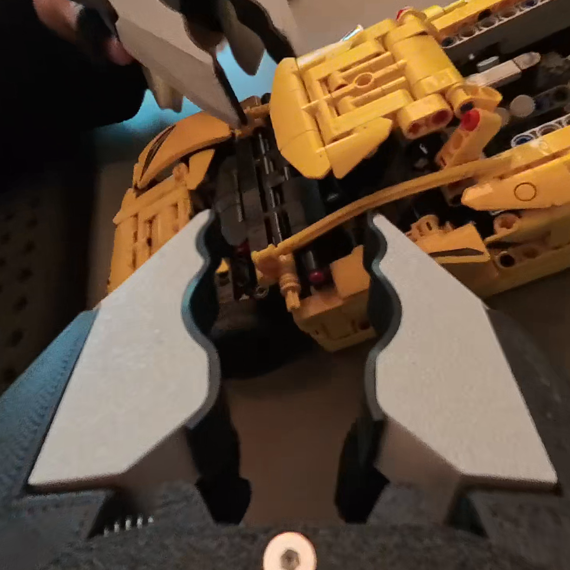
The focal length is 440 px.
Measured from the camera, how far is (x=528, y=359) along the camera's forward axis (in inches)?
3.16

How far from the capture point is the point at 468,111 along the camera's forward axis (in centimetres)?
12.9

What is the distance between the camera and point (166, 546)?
0.05m

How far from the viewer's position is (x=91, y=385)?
78 mm

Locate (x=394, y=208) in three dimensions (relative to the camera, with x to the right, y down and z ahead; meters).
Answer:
(0.038, -0.027, 0.149)

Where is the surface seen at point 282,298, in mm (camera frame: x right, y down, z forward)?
(-1, 5, 171)

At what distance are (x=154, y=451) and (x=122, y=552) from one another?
0.052ft

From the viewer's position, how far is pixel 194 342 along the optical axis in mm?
86

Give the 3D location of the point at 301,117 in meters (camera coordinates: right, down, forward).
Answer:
(0.006, -0.060, 0.150)

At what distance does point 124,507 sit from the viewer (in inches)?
2.59

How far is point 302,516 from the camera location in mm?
161

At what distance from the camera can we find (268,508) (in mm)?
168

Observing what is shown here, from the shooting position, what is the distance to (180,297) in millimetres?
97
